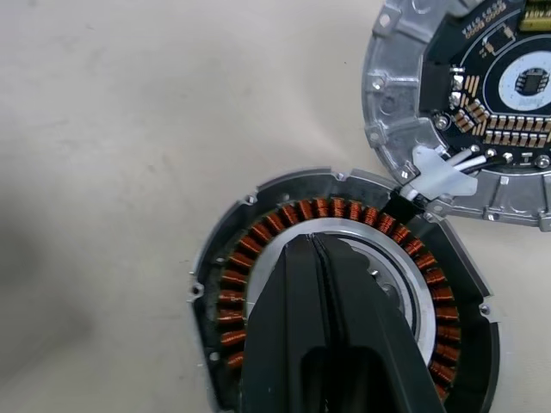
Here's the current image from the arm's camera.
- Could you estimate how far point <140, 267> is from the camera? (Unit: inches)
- roughly 5.0 in
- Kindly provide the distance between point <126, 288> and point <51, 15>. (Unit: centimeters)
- roughly 16.3 cm
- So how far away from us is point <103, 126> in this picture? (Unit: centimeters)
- roughly 15.5 cm
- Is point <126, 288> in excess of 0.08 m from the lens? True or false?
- true
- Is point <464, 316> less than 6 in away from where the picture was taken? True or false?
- true
